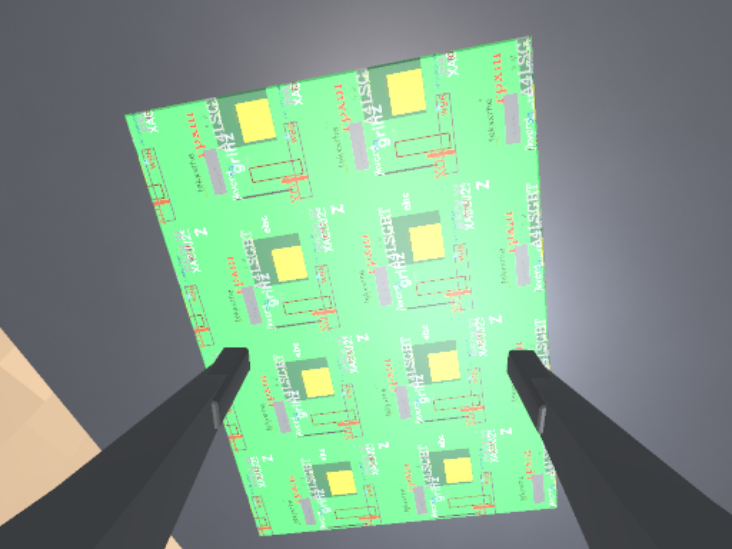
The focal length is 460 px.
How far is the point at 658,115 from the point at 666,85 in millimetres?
11

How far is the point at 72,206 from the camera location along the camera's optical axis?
20.6cm

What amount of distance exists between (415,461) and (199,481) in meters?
0.125

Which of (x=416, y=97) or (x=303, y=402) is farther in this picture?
(x=303, y=402)

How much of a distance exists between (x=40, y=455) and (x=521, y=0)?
320 mm

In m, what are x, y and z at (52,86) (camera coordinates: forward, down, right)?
(0.189, -0.077, -0.128)

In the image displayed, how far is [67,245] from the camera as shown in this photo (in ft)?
0.694

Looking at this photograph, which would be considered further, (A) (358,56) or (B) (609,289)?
(B) (609,289)

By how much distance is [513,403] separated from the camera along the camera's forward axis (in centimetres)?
19.4

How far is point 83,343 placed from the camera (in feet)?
0.748

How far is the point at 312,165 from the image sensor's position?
0.166 m

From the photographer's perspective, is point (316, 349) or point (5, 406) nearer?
point (316, 349)

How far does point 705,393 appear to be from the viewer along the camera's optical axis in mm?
221

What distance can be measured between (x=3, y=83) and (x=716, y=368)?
1.101ft

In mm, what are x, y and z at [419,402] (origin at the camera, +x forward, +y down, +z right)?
(196, 54, 23)

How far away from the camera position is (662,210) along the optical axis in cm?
19.4

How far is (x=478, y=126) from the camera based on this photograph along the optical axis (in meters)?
0.159

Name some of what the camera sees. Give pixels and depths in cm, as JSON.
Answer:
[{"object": "box", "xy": [366, 282], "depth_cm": 17.9}]
